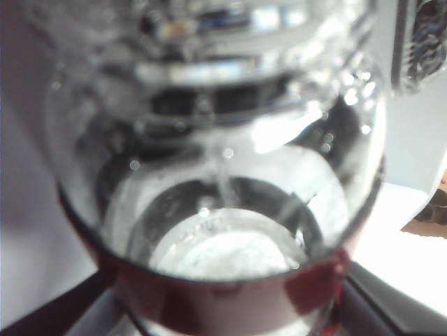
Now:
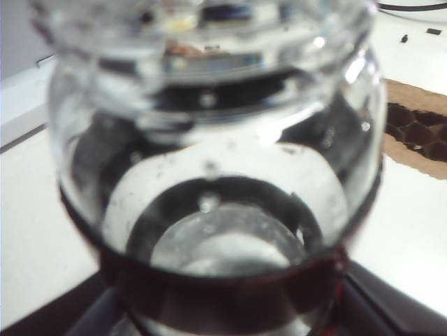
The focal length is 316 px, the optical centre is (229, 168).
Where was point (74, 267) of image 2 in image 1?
out of view
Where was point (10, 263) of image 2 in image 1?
out of view
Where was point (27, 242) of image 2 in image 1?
out of view
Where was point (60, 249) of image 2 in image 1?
out of view
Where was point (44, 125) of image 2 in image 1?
hidden
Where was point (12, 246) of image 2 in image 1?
out of view
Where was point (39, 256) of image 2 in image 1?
out of view
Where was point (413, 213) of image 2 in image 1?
out of view
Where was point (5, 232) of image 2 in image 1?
out of view
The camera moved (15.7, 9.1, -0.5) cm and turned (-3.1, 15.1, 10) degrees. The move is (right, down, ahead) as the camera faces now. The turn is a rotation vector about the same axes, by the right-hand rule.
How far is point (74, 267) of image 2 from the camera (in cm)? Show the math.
In image 1: out of view, so can't triangulate
Estimated depth: about 16.7 cm
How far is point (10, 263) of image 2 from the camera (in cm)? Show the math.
In image 1: out of view, so can't triangulate
Estimated depth: about 17.2 cm
